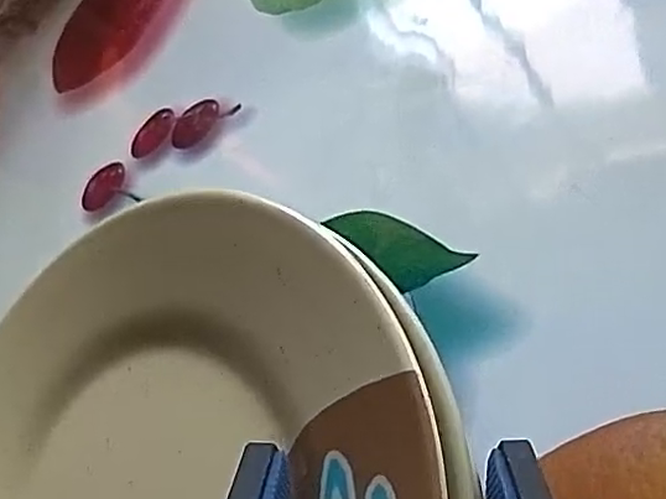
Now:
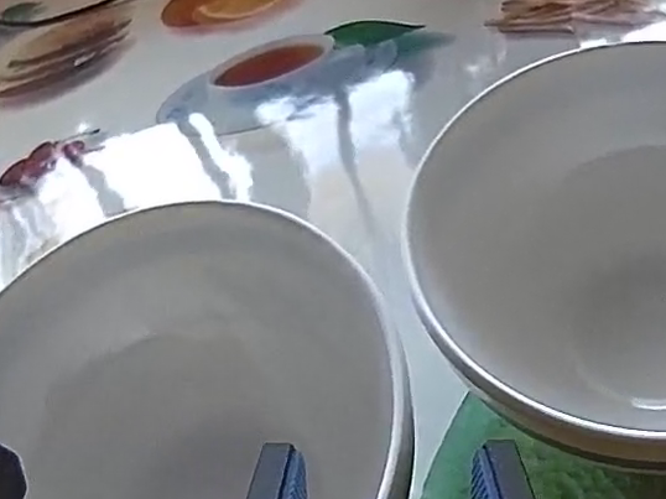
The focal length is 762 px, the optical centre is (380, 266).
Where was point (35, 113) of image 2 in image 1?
out of view
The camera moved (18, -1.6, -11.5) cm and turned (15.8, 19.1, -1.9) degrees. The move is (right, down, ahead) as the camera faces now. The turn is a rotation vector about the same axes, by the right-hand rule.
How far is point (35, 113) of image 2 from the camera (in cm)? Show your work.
In image 1: out of view, so can't triangulate
Depth ~ 37.1 cm
